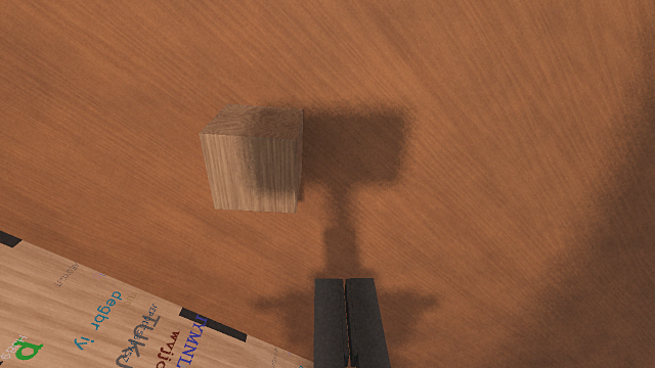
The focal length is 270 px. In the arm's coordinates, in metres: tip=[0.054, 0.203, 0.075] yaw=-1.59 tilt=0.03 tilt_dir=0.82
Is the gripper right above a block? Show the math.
Block: at (254, 157)
Spot straight below the gripper: (336, 172)
Offset right in the image ≈ -0.043 m
Offset up in the image ≈ 0.035 m
Image right, in the arm's axes = (cos(yaw), sin(yaw)) = (cos(-1.59), sin(-1.59)) = (-0.019, -1.000)
Image up, in the arm's axes = (-sin(yaw), cos(yaw)) = (1.000, -0.019)
Move = offset right · image right + offset up · image up = -0.043 · (-0.019, -1.000) + 0.035 · (1.000, -0.019) = (0.036, 0.042) m
New position = tip + move = (0.054, 0.203) + (0.036, 0.042) = (0.090, 0.245) m
Distance to move = √(0.036² + 0.042²) = 0.055 m
Lined up (within 0.02 m)? 0.055 ≥ 0.02, so no
